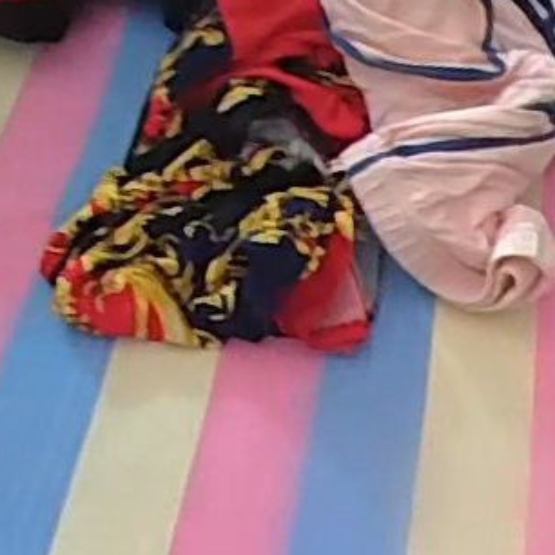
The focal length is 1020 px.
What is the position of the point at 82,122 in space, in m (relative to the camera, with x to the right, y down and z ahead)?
(-0.120, -0.097, 0.644)

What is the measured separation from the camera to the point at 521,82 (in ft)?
1.815

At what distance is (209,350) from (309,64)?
18.4cm

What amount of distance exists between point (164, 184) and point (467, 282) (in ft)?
0.565

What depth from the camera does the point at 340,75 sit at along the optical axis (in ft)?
1.981

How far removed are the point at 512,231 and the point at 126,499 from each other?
0.769ft

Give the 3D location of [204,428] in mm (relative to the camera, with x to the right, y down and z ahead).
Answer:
(-36, 76, 519)

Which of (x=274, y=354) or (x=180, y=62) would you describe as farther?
(x=180, y=62)

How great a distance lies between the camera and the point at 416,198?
0.520 metres

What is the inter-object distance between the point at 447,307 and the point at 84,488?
0.674 ft

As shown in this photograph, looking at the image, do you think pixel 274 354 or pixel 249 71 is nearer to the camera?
pixel 274 354

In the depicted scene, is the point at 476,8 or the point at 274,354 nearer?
the point at 274,354

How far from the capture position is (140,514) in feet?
1.634

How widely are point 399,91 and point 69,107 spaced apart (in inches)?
8.36

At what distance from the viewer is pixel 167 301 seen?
1.768ft

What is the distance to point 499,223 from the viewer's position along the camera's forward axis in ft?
1.742

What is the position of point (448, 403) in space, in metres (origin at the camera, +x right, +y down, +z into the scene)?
(0.090, 0.066, 0.531)

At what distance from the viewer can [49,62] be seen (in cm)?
65.1

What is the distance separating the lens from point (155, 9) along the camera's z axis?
66.4 centimetres

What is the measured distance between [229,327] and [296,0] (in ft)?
0.684

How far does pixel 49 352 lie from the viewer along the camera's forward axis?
0.547 meters
